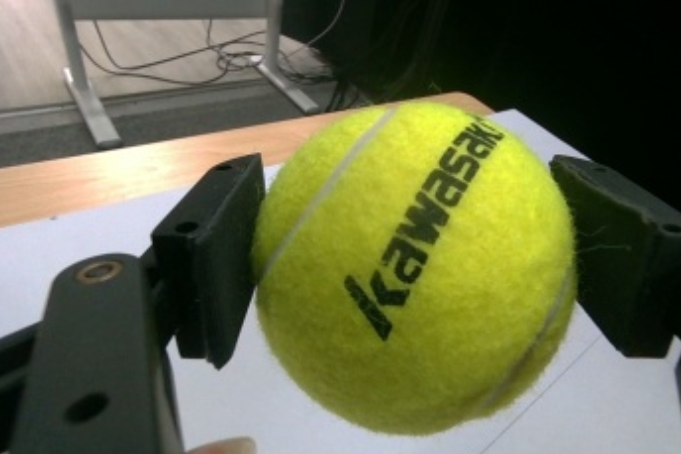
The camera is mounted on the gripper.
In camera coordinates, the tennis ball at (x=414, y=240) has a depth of 7 centimeters.
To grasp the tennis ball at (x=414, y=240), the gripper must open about 6 centimeters.
